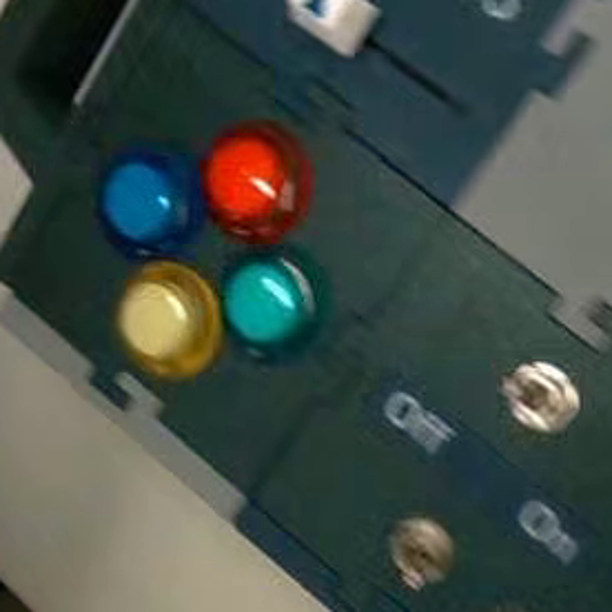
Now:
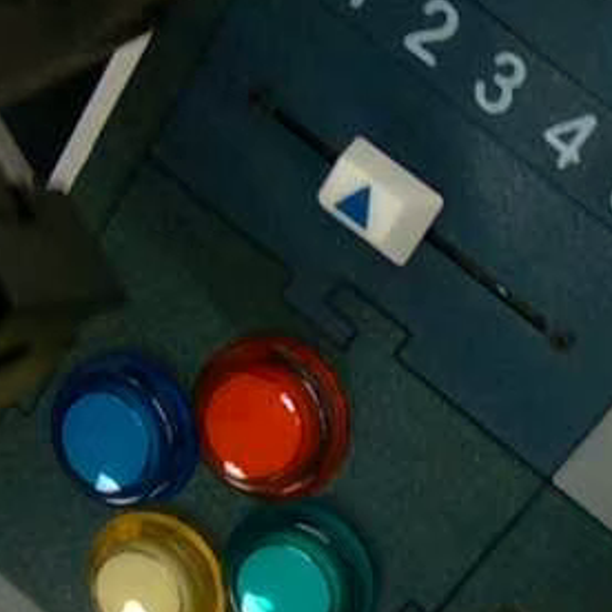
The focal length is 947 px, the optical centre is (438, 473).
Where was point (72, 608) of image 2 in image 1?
[102, 348]
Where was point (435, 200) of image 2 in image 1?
[371, 9]
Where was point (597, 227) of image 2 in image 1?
[478, 24]
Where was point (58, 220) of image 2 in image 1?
moved
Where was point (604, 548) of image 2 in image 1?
[490, 257]
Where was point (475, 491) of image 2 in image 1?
[399, 223]
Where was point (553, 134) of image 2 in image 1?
out of view
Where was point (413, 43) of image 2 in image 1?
out of view
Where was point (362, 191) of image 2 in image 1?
out of view
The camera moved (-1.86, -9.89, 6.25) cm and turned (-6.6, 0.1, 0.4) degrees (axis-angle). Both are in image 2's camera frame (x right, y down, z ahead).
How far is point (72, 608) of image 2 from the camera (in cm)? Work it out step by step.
In image 1: (102, 348)
Lens distortion: small
With the camera's turn undone = (102, 348) rotated by (6.6, -0.1, -0.4) degrees = (91, 237)
Parallax in y = 237 - 608 = -371 px
Pixels from centre = 237 - 473 = -236 px
Depth = (focal length · move down - pixels from centre · move ahead) / parallax = (947 · (-9.89) - (-236) · 6.25) / (-371) = (-9365.83 - (-1475)) / (-371) = -7890.83 / (-371) = 21.3 cm
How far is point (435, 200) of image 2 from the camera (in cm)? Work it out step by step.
In image 1: (371, 9)
Lens distortion: small
With the camera's turn undone = (371, 9) rotated by (6.6, -0.1, -0.4) degrees = (361, -135)
Parallax in y = -135 - 200 = -335 px
Pixels from centre = -135 - 473 = -608 px
Depth = (focal length · move down - pixels from centre · move ahead) / parallax = (947 · (-9.89) - (-608) · 6.25) / (-335) = (-9365.83 - (-3800)) / (-335) = -5565.83 / (-335) = 16.6 cm
